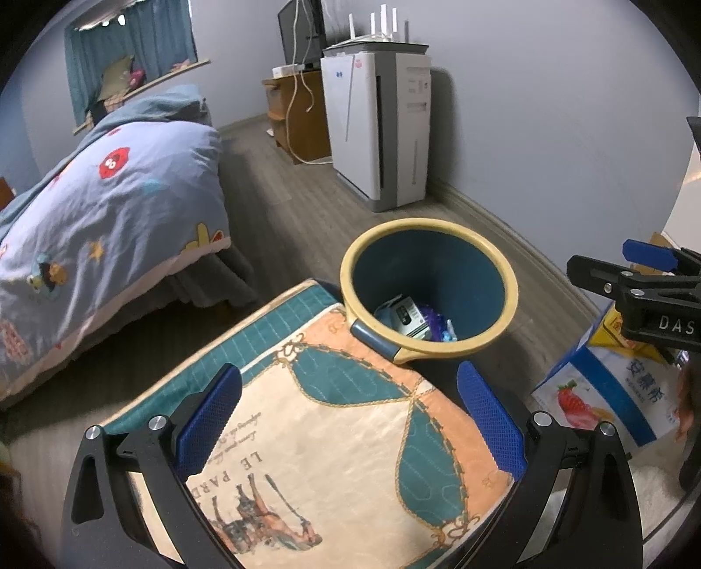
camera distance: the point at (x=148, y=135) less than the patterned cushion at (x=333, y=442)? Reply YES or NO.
NO
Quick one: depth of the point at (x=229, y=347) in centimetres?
34.5 centimetres
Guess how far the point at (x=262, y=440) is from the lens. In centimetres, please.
26.4 centimetres
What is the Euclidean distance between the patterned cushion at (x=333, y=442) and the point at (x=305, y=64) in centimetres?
155.0 centimetres
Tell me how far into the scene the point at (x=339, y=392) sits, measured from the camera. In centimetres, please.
29.8 centimetres
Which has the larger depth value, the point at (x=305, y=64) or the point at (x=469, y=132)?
The point at (x=305, y=64)
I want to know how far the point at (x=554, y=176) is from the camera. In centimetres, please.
50.1 centimetres
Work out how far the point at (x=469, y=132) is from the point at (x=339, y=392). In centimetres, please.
83.5 centimetres
